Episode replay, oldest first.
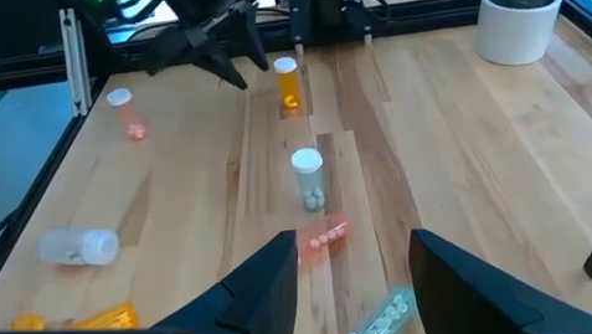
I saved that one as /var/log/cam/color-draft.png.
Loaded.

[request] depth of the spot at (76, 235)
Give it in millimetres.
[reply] 373
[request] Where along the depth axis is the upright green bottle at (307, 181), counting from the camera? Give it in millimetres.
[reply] 367
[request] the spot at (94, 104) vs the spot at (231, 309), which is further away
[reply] spot at (94, 104)
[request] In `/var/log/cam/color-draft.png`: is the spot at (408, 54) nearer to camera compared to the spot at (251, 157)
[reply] Nope.
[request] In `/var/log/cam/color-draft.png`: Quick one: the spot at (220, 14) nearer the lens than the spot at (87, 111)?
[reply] Yep.
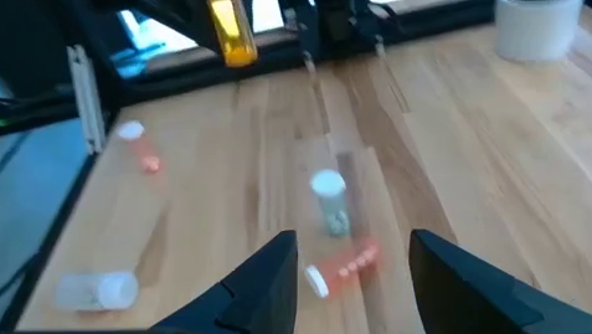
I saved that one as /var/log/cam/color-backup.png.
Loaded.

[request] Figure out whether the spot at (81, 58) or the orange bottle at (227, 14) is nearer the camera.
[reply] orange bottle at (227, 14)
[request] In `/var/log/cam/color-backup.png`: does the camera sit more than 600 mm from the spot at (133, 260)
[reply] Nope.
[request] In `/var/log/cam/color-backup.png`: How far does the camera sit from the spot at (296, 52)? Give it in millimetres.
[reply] 625
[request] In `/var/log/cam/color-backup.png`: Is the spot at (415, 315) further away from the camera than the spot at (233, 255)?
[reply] Nope.
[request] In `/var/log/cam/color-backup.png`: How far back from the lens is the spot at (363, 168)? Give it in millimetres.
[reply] 426
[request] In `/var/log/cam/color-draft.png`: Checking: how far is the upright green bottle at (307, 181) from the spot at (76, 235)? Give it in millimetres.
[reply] 215
